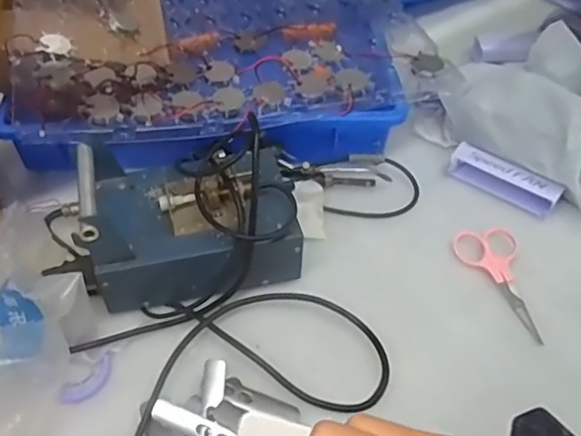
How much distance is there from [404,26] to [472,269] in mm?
290

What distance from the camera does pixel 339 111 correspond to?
0.582m

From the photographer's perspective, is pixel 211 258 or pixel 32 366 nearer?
pixel 32 366

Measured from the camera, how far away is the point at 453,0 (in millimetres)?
866

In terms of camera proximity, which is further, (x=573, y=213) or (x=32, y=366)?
(x=573, y=213)

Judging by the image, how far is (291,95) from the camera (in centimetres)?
58.3

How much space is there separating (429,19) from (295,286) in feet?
1.632

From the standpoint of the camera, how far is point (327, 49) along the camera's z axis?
2.044 ft

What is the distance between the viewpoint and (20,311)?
1.480 ft

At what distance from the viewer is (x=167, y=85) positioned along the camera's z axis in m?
0.571

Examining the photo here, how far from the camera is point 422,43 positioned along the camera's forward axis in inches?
25.83

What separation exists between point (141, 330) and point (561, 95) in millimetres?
451

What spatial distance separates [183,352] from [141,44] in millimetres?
330

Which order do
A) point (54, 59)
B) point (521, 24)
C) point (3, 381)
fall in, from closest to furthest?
point (3, 381)
point (54, 59)
point (521, 24)

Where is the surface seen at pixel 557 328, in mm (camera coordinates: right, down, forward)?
(212, 87, 534)

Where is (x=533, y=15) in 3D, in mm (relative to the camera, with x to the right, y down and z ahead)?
(322, -279, 837)

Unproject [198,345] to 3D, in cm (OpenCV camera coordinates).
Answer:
(-8.1, 10.7, 49.8)

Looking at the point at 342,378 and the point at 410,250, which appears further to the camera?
the point at 410,250

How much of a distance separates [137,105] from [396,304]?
11.78 inches

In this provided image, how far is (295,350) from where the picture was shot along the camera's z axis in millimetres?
505

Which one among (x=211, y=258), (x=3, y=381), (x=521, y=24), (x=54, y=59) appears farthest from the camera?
(x=521, y=24)

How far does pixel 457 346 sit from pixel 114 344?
0.284 m

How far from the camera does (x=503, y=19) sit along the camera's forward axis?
84.7cm
